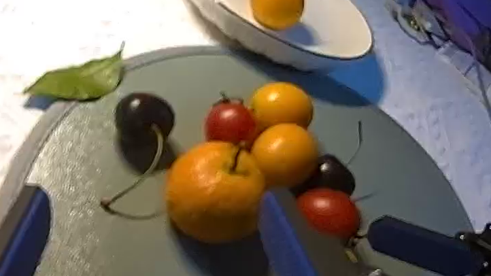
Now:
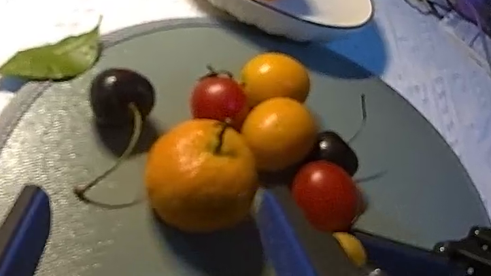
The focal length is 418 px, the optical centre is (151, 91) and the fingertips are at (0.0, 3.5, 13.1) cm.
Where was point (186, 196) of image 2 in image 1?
[204, 210]
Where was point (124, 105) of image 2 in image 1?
[148, 126]
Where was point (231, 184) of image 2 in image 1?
[244, 200]
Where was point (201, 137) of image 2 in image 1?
[218, 158]
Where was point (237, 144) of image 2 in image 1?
[249, 164]
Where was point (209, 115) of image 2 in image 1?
[223, 137]
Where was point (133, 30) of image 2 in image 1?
[151, 56]
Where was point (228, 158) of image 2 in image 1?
[242, 176]
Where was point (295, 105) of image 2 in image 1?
[299, 130]
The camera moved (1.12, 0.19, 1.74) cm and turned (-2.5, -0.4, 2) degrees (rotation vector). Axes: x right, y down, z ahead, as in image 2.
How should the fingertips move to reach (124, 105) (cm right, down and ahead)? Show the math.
In image 1: (148, 126)
Lens distortion: small
With the camera's turn undone = (148, 126) rotated by (2.5, 0.4, -2) degrees = (152, 108)
Shift in x = 152 - 124 = 28 px
Pixels from centre = 152 - 151 = 1 px
Depth = (focal length × move right - pixels from centre × move ahead) / shift = (418 × 1.12 - 1 × 1.74) / 28 = (468.16 - 1.74) / 28 = 466.42 / 28 = 16.7 cm
Right of the camera = (x - centre x) × depth / focal length = (124 - 151) × 16.7 / 418 = -1.1 cm
Down from the camera = (y - centre y) × depth / focal length = (105 - 91) × 16.7 / 418 = 0.6 cm
Offset = (right, down, depth) - fingertips = (-1.1, 0.6, 16.7) - (0.0, 3.5, 13.1) = (-1.1, -2.9, 3.6) cm
Is that point where the fingertips would close? no
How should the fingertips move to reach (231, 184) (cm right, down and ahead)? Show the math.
In image 1: (244, 200)
Lens distortion: too large to triangulate
Estimated depth ≈ 14.1 cm
Right of the camera = (x - centre x) × depth / focal length = (231 - 151) × 14.1 / 418 = 2.7 cm
Down from the camera = (y - centre y) × depth / focal length = (184 - 91) × 14.1 / 418 = 3.1 cm
Offset = (right, down, depth) - fingertips = (2.7, 3.1, 14.1) - (0.0, 3.5, 13.1) = (2.7, -0.4, 1.0) cm
Is that point where the fingertips would close? maybe
